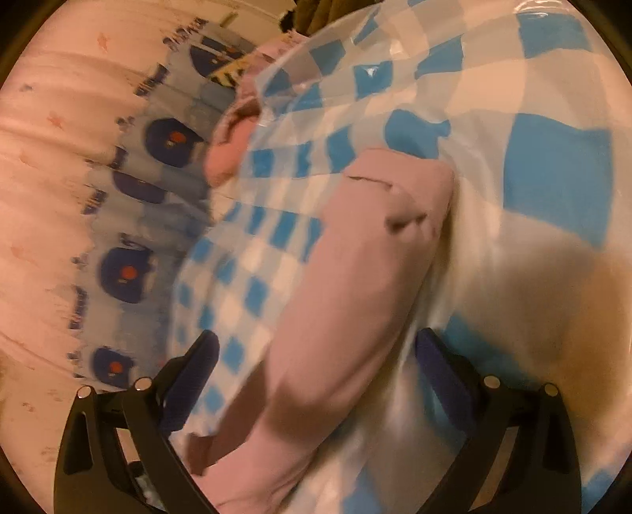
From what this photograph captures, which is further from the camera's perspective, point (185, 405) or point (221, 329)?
point (221, 329)

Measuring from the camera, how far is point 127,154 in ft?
1.866

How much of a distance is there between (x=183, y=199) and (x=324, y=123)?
22.79 inches

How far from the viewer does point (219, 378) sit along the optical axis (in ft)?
1.243

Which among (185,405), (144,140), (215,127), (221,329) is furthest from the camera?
(215,127)

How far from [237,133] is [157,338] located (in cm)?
81.9

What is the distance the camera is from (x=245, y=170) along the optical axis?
496mm

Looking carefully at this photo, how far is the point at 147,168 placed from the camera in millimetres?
617

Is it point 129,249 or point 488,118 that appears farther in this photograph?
point 129,249

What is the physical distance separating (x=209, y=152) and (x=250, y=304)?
50.8 centimetres

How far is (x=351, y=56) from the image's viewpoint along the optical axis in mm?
213

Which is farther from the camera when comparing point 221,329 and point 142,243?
point 142,243

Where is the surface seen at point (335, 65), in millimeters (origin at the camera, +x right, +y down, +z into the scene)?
(26, -265, 244)

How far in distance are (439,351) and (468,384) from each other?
2.2 centimetres

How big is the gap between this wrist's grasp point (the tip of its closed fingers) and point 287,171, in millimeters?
312

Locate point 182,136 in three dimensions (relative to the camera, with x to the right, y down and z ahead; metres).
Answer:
(-0.481, -0.462, 0.691)

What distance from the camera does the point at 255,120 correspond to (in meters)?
0.466

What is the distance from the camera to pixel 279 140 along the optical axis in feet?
1.200

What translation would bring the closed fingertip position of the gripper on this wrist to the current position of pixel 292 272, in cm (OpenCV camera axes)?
(-3.0, -2.7, 16.5)

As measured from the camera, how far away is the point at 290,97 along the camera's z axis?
33.3 cm

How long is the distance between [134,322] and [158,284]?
19.9 centimetres

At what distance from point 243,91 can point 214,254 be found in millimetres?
425

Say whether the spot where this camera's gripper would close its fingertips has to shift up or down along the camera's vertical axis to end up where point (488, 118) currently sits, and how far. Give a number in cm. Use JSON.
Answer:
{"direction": "up", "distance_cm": 10.8}

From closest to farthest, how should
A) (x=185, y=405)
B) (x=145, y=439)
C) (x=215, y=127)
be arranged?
(x=145, y=439), (x=185, y=405), (x=215, y=127)

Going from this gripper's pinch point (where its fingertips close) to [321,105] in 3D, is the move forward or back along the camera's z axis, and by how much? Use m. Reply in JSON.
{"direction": "forward", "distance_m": 0.135}

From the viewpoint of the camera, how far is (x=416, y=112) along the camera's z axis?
12.8cm

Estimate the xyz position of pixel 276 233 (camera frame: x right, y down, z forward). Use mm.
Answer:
(-60, -47, 366)
